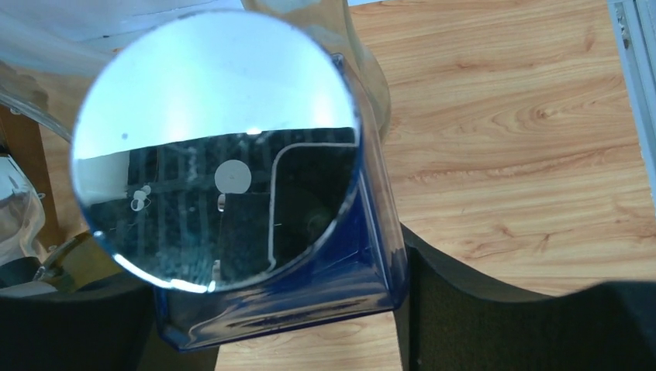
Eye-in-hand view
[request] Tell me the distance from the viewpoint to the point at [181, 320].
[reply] That's 8.2 cm.
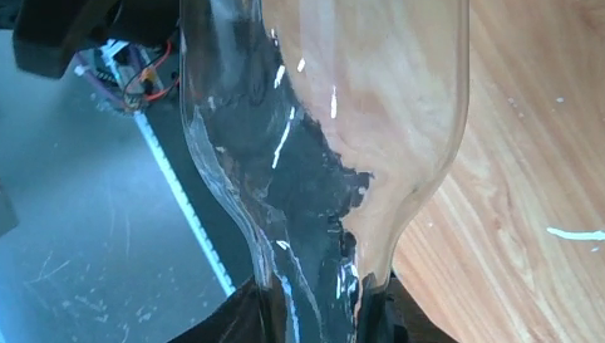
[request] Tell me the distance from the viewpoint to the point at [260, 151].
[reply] That's 11.7 cm.
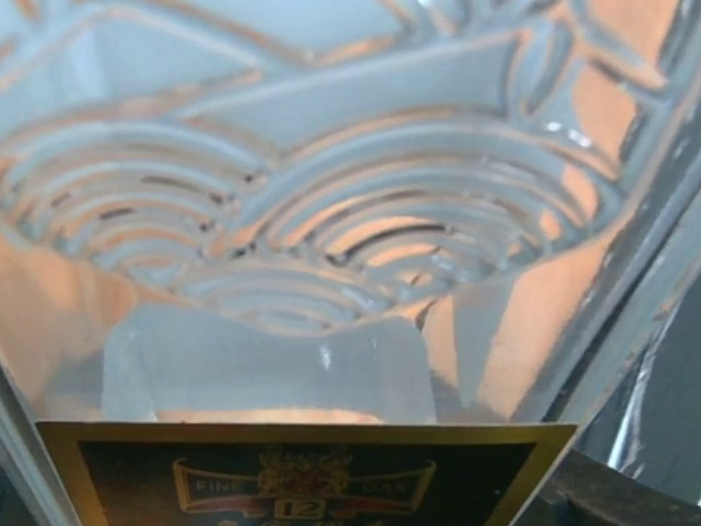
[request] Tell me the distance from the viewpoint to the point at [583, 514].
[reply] That's 7.6 cm.
